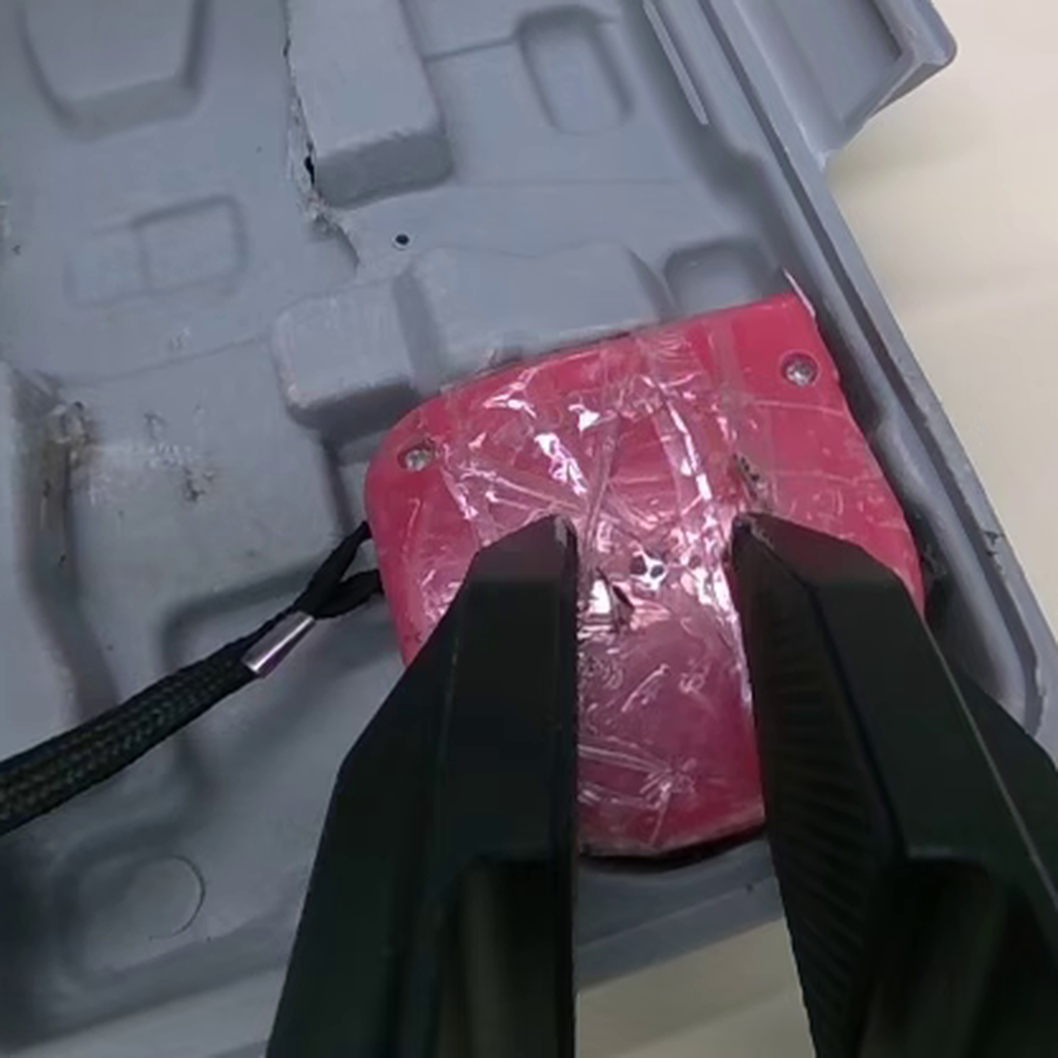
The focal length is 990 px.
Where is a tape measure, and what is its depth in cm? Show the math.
Position in the image: (631, 454)
Edge pixels: (586, 345), (726, 837)
Apparent size = sqrt((726 - 586)**2 + (837 - 345)**2) = 512 px
Actual size ~ 5.5 cm
Distance from the camera = focal length * actual size / apparent size = 990 * 5.5 / 512 = 10.6 cm
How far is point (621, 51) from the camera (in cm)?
15.1
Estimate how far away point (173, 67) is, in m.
0.148
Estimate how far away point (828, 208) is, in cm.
13.0
